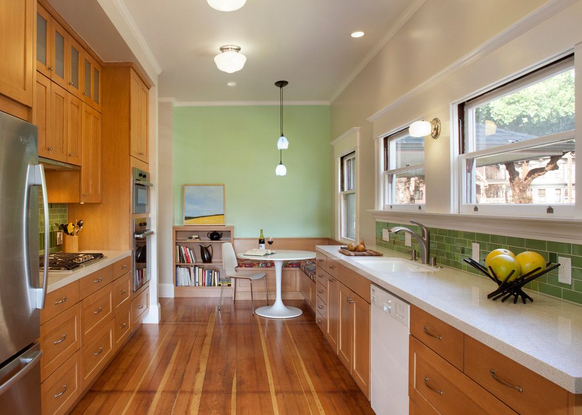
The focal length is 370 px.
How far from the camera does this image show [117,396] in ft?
8.43

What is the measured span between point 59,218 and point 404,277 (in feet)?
9.78

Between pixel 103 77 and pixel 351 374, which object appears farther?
pixel 103 77

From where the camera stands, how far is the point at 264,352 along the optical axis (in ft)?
11.0

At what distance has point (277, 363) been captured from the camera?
3125mm

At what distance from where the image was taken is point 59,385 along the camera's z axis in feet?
7.10

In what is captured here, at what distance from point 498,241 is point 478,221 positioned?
176 millimetres

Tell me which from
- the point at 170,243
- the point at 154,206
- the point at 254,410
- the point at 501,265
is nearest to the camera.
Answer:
the point at 501,265

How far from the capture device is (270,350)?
3398 millimetres

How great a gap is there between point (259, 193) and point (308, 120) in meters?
1.35

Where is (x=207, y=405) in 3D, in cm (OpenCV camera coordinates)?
(-54, 130, 244)

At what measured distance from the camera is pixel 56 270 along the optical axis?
239 cm

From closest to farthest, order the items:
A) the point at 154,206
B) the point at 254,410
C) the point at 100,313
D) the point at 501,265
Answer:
1. the point at 501,265
2. the point at 254,410
3. the point at 100,313
4. the point at 154,206

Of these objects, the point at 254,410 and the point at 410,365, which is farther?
the point at 254,410

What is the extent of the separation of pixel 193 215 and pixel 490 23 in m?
4.50

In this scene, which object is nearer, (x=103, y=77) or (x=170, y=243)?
(x=103, y=77)

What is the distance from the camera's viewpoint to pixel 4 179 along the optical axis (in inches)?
60.2

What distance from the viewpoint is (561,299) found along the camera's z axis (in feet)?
5.31

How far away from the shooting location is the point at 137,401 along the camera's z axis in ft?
8.21

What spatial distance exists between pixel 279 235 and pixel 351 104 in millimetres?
2255

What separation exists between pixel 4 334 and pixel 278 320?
306 centimetres

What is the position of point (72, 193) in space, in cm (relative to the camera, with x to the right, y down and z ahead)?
(-183, -12, 312)

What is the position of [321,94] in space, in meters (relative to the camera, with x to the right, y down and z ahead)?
(0.44, -1.63, 5.41)
